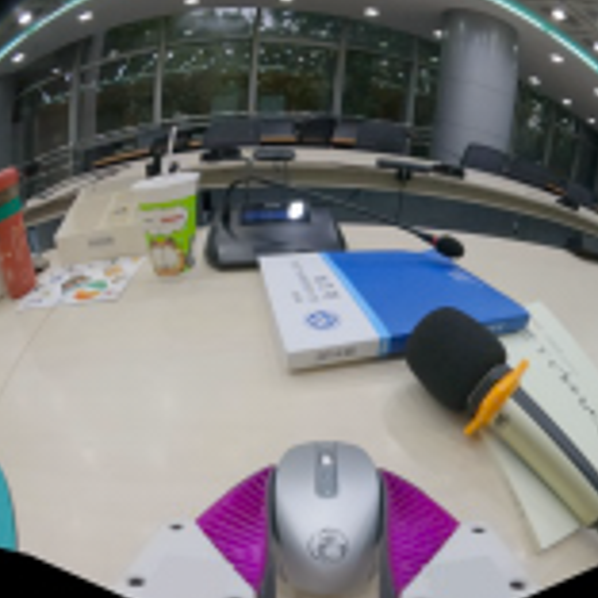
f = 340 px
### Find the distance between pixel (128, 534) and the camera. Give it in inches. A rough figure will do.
6 in

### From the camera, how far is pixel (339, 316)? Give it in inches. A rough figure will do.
13 in

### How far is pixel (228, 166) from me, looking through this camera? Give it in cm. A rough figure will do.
142 cm

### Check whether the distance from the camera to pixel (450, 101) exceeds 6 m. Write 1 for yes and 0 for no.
0

